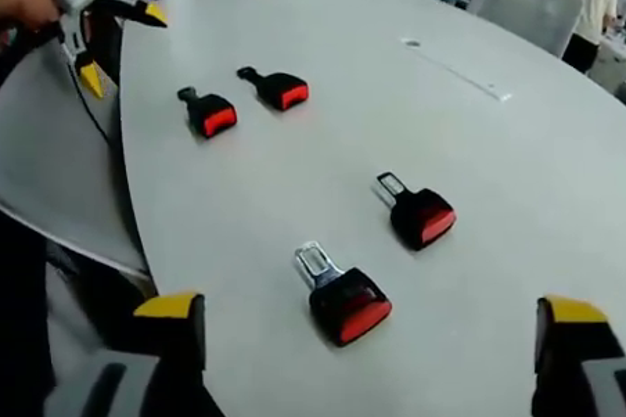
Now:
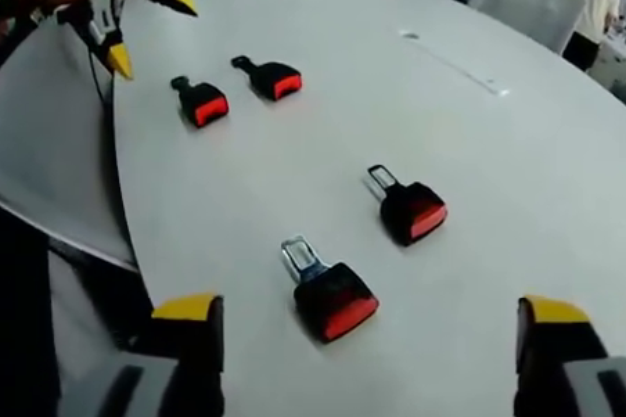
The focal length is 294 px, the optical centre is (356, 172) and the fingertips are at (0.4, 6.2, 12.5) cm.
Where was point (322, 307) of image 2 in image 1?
[337, 312]
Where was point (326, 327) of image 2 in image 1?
[341, 330]
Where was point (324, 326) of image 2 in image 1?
[339, 329]
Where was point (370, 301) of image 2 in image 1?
[384, 304]
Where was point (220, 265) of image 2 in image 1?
[233, 274]
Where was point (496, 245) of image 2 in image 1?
[505, 248]
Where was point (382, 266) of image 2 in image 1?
[395, 271]
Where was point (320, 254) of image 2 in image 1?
[334, 260]
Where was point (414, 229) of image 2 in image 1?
[425, 234]
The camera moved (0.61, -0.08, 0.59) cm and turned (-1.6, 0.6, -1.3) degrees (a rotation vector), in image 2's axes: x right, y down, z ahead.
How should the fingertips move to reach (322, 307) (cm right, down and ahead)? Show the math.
Same point in image 1: (337, 312)
Lens distortion: small
Corrected for the turn = (337, 312) rotated by (1.6, -0.6, 1.3) degrees = (331, 302)
Disparity in x = 331 - 322 = 9 px, too small to triangulate
Depth ≈ 18.7 cm
Right of the camera ≈ -2.3 cm
Down from the camera ≈ 9.4 cm
Offset = (right, down, depth) - fingertips = (-2.3, 9.4, 18.7) - (0.4, 6.2, 12.5) = (-2.7, 3.2, 6.2) cm
Is that point where the fingertips would close? no
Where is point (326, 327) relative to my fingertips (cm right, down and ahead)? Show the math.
Same point in image 1: (341, 330)
Lens distortion: too large to triangulate
Depth ≈ 18.1 cm
Right of the camera ≈ -2.1 cm
Down from the camera ≈ 10.7 cm
Offset = (right, down, depth) - fingertips = (-2.1, 10.7, 18.1) - (0.4, 6.2, 12.5) = (-2.5, 4.5, 5.6) cm
Is that point where the fingertips would close? no
